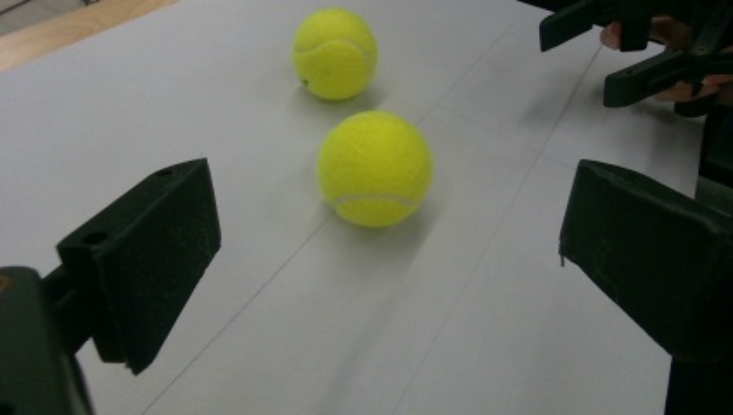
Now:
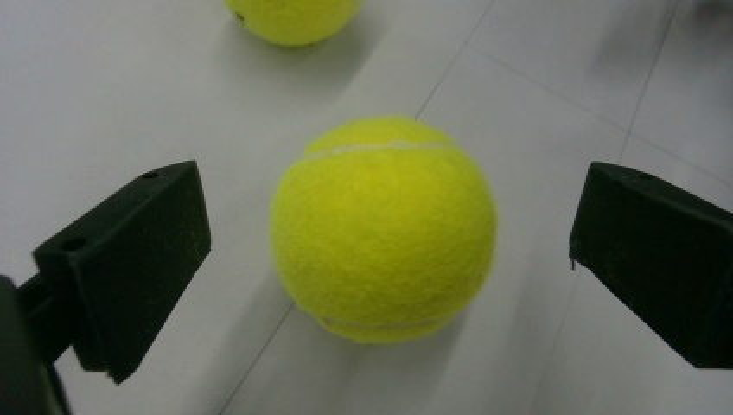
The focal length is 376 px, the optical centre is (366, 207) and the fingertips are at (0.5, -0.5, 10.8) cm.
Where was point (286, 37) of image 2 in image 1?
[329, 93]
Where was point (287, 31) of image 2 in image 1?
[331, 90]
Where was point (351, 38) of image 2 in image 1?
[366, 100]
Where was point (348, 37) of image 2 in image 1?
[365, 98]
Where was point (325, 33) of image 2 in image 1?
[353, 92]
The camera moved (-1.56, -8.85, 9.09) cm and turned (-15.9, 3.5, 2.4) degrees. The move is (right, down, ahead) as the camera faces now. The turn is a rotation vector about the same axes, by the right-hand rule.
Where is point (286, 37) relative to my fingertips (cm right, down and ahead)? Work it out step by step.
In image 1: (329, 93)
Lens distortion: small
With the camera's turn undone = (329, 93) rotated by (15.9, -3.5, -2.4) degrees = (291, -34)
Disparity in y = -34 − 37 = -71 px
Pixels from centre = -34 − 207 = -241 px
Depth = (focal length × move down − pixels from centre × move ahead) / disparity = (376 × (-8.85) − (-241) × 9.09) / (-71) = (-3327.6 − (-2190.69)) / (-71) = -1136.91 / (-71) = 16.0 cm
Right of the camera = (x − centre x) × depth / focal length = (286 − 366) × 16.0 / 376 = -3.4 cm
Down from the camera = (y − centre y) × depth / focal length = (37 − 207) × 16.0 / 376 = -7.2 cm
From the fingertips = (right, down, depth) − fingertips = (-3.4, -7.2, 16.0) − (0.5, -0.5, 10.8) = (-3.9, -6.7, 5.2) cm
Between the fingers? no
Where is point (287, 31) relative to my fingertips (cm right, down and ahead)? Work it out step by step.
In image 1: (331, 90)
Lens distortion: small
With the camera's turn undone = (331, 90) rotated by (15.9, -3.5, -2.4) degrees = (293, -38)
Disparity in y = -38 − 31 = -69 px
Pixels from centre = -38 − 207 = -245 px
Depth = (focal length × move down − pixels from centre × move ahead) / disparity = (376 × (-8.85) − (-245) × 9.09) / (-69) = (-3327.6 − (-2227.05)) / (-69) = -1100.55 / (-69) = 15.9 cm
Right of the camera = (x − centre x) × depth / focal length = (287 − 366) × 15.9 / 376 = -3.3 cm
Down from the camera = (y − centre y) × depth / focal length = (31 − 207) × 15.9 / 376 = -7.4 cm
From the fingertips = (right, down, depth) − fingertips = (-3.3, -7.4, 15.9) − (0.5, -0.5, 10.8) = (-3.8, -6.9, 5.1) cm
Between the fingers? no
